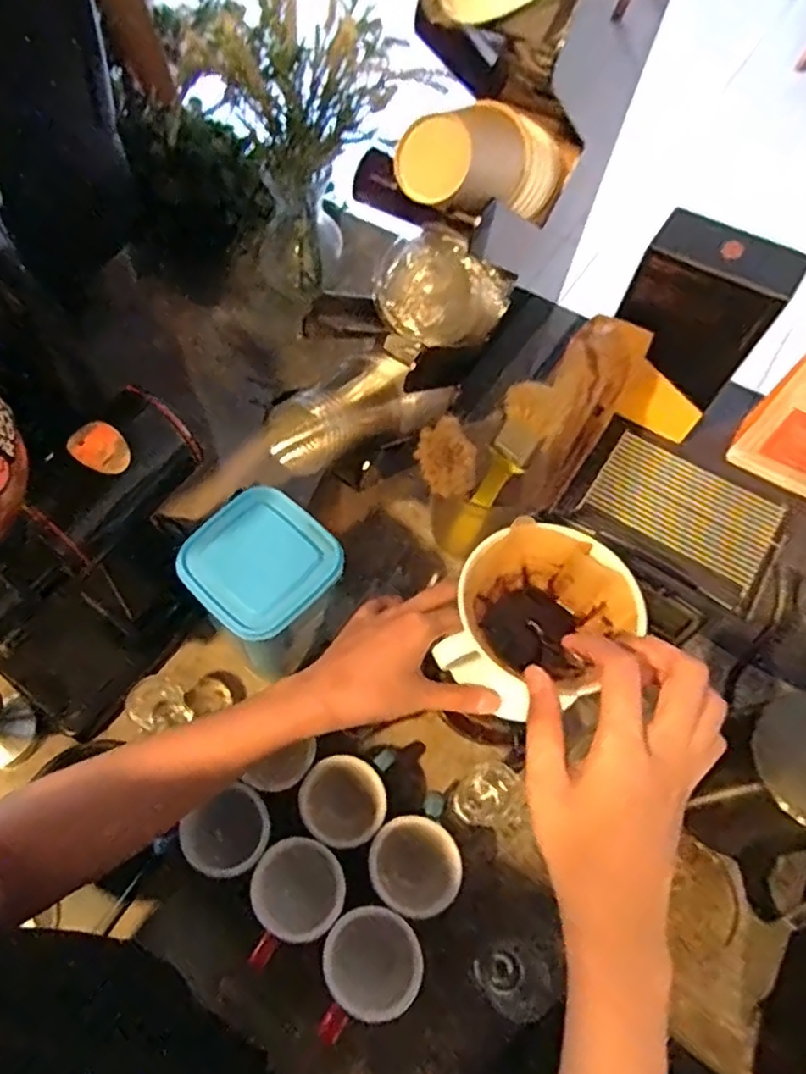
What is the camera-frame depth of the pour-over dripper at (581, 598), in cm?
46.2
